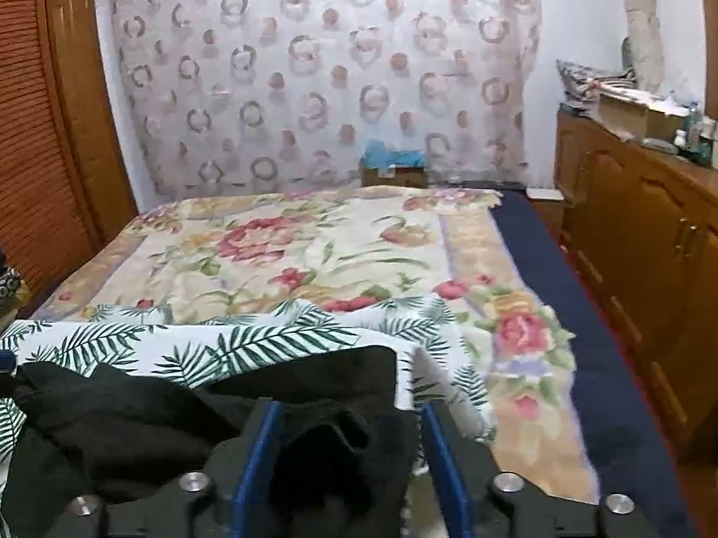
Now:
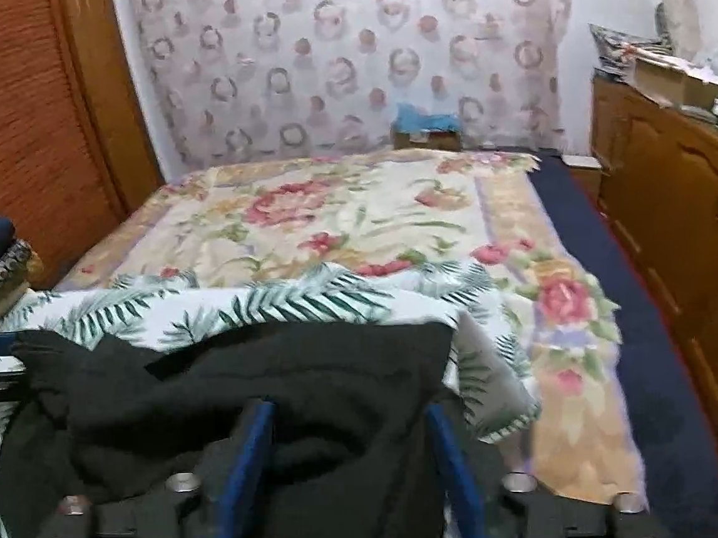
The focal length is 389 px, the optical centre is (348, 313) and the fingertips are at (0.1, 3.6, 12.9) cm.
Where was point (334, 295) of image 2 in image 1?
[306, 333]
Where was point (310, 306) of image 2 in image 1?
[285, 342]
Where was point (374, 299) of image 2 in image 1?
[340, 337]
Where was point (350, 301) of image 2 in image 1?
[320, 339]
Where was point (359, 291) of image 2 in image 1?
[327, 330]
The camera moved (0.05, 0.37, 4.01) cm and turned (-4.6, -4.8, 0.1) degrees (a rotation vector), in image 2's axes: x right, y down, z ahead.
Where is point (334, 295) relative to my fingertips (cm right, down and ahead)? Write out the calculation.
Match in image 1: (306, 333)
Lens distortion: small
With the camera's turn undone = (306, 333) rotated by (4.6, 4.8, -0.1) degrees = (339, 302)
Parallax in y = 302 - 295 = 7 px, too small to triangulate
Depth by eye ≈ 31.3 cm
Right of the camera = (x - centre x) × depth / focal length = (334 - 348) × 31.3 / 389 = -1.1 cm
Down from the camera = (y - centre y) × depth / focal length = (295 - 313) × 31.3 / 389 = -1.4 cm
Offset = (right, down, depth) - fingertips = (-1.1, -1.4, 31.3) - (0.1, 3.6, 12.9) = (-1.2, -5.0, 18.4) cm
Between the fingers? no
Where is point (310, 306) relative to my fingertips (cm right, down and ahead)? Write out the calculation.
Match in image 1: (285, 342)
Lens distortion: small
With the camera's turn undone = (285, 342) rotated by (4.6, 4.8, -0.1) degrees = (318, 311)
Parallax in x = 318 - 310 = 8 px, too small to triangulate
Depth by eye ≈ 30.5 cm
Right of the camera = (x - centre x) × depth / focal length = (310 - 348) × 30.5 / 389 = -3.0 cm
Down from the camera = (y - centre y) × depth / focal length = (306 - 313) × 30.5 / 389 = -0.5 cm
Offset = (right, down, depth) - fingertips = (-3.0, -0.5, 30.5) - (0.1, 3.6, 12.9) = (-3.1, -4.1, 17.6) cm
Between the fingers? no
